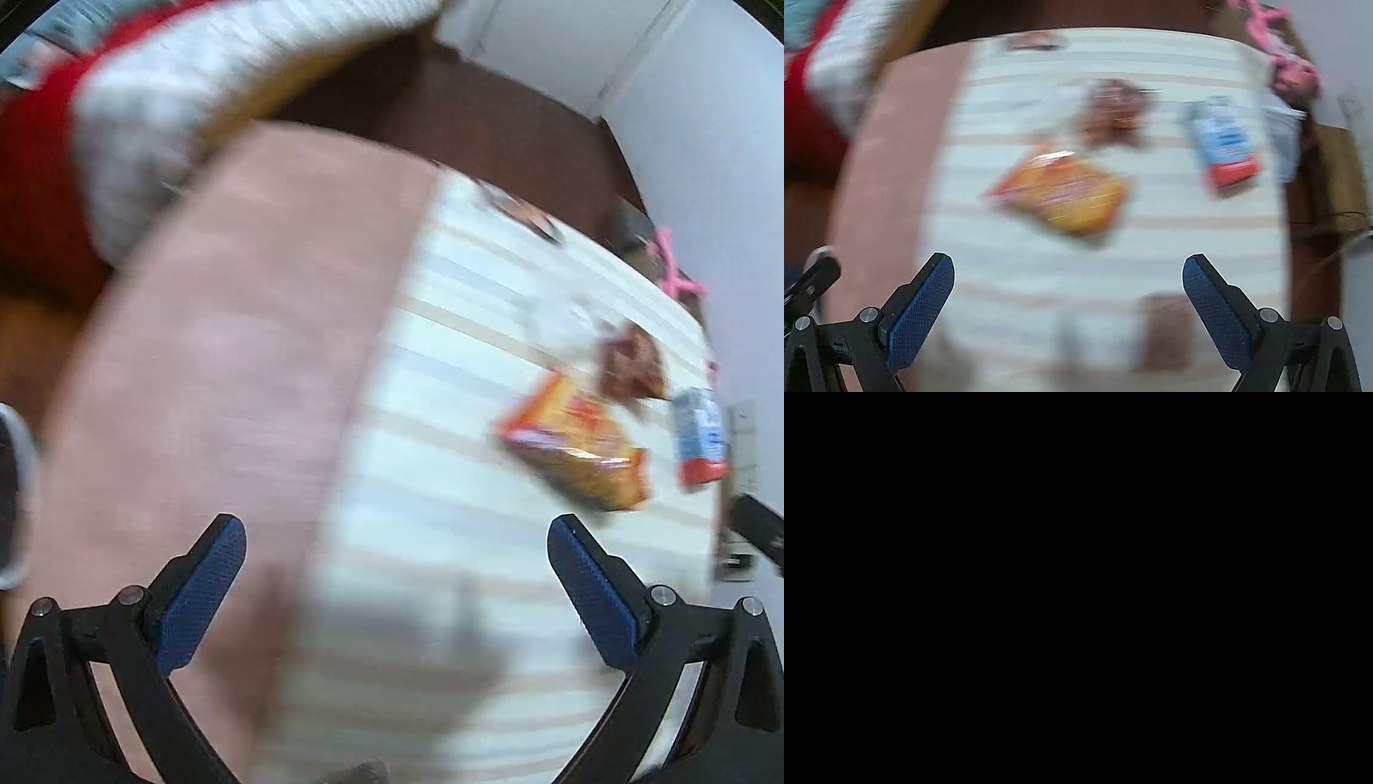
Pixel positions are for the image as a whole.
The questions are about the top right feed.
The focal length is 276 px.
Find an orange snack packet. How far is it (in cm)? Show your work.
Pixel: (1062, 194)
Endpoints: (1043, 222), (1078, 155)
Span in the image = √((1078 - 1043)² + (222 - 155)²) = 76 px
Actual span ≈ 6.8 cm
Distance from the camera = focal length · actual span / span in the image = 276 · 6.8 / 76 = 24.7 cm
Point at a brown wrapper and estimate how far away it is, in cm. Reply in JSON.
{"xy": [1115, 115], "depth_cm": 25.0}
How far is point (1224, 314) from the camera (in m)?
0.071
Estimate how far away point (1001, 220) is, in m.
0.261
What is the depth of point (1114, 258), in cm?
23.5
